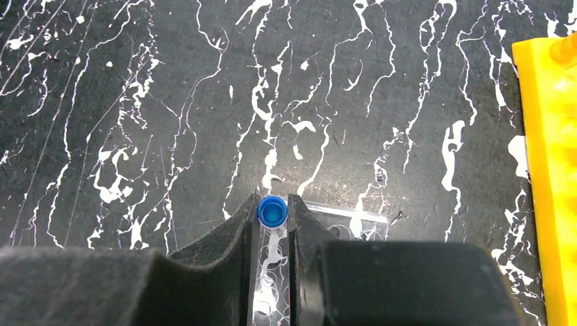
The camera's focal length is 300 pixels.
**How far apart are point x=450, y=185 and point x=191, y=98 in real space, point to point?**
Approximately 201mm

**How far into the scene is point x=111, y=207, counting from the camera?**
Approximately 217mm

**Point x=111, y=207 is how far from point x=384, y=85?**
Approximately 222mm

**What's the depth to point x=384, y=85?**
Approximately 220mm

**How far would I have to move to get from point x=121, y=180 to point x=356, y=71 in a straight line?**
Approximately 195mm

**Tell me how far into the scene point x=116, y=97 sits, measured from the camera.**
Approximately 229mm

